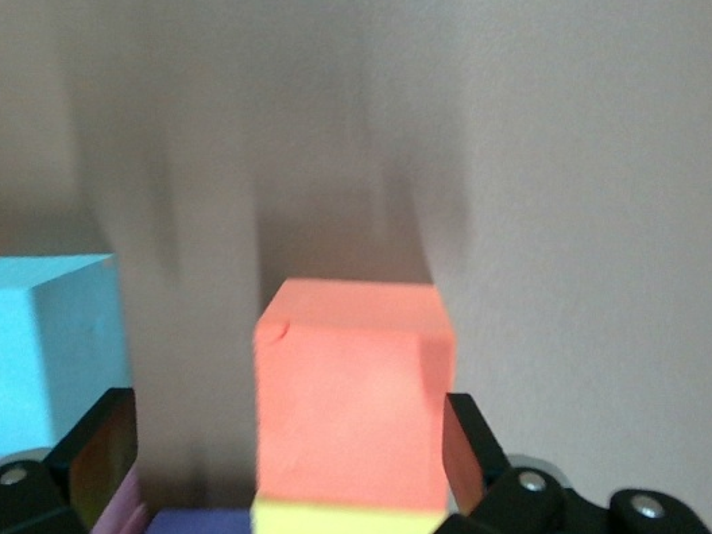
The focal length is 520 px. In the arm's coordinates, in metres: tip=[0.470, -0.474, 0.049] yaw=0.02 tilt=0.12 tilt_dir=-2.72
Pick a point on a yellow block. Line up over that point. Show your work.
Yellow block: pixel (279, 519)
Going straight down, the gripper lands at: (291, 419)
Offset right in the picture ≈ -0.005 m
Offset up in the picture ≈ -0.034 m
Picture right, in the arm's axes = (cos(yaw), sin(yaw)) = (cos(0.02), sin(0.02)) = (1.000, 0.020)
Picture up, in the arm's axes = (-sin(yaw), cos(yaw)) = (-0.020, 1.000)
Move = offset right × picture right + offset up × picture up = -0.005 × (1.000, 0.020) + (-0.034) × (-0.020, 1.000) = (-0.004, -0.034) m
Target = tip + move = (0.470, -0.474) + (-0.004, -0.034) = (0.466, -0.508) m
Length of the move = √((-0.004)² + (-0.034)²) = 0.034 m
Already lined up (within 0.02 m)? 0.034 ≥ 0.02, so no
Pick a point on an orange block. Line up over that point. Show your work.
Orange block: pixel (353, 356)
Going straight down, the gripper lands at: (291, 419)
Offset right in the picture ≈ 0.019 m
Offset up in the picture ≈ 0.021 m
Picture right, in the arm's axes = (cos(yaw), sin(yaw)) = (cos(0.02), sin(0.02)) = (1.000, 0.020)
Picture up, in the arm's axes = (-sin(yaw), cos(yaw)) = (-0.020, 1.000)
Move = offset right × picture right + offset up × picture up = 0.019 × (1.000, 0.020) + 0.021 × (-0.020, 1.000) = (0.019, 0.021) m
Target = tip + move = (0.470, -0.474) + (0.019, 0.021) = (0.489, -0.453) m
Length of the move = √(0.019² + 0.021²) = 0.028 m
Already lined up (within 0.02 m)? 0.028 ≥ 0.02, so no
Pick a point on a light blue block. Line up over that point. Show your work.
Light blue block: pixel (6, 347)
Going straight down, the gripper lands at: (291, 419)
Offset right in the picture ≈ -0.098 m
Offset up in the picture ≈ 0.020 m
Picture right, in the arm's axes = (cos(yaw), sin(yaw)) = (cos(0.02), sin(0.02)) = (1.000, 0.020)
Picture up, in the arm's axes = (-sin(yaw), cos(yaw)) = (-0.020, 1.000)
Move = offset right × picture right + offset up × picture up = -0.098 × (1.000, 0.020) + 0.020 × (-0.020, 1.000) = (-0.098, 0.018) m
Target = tip + move = (0.470, -0.474) + (-0.098, 0.018) = (0.372, -0.456) m
Length of the move = √((-0.098)² + 0.018²) = 0.100 m
Already lined up (within 0.02 m)? 0.100 ≥ 0.02, so no
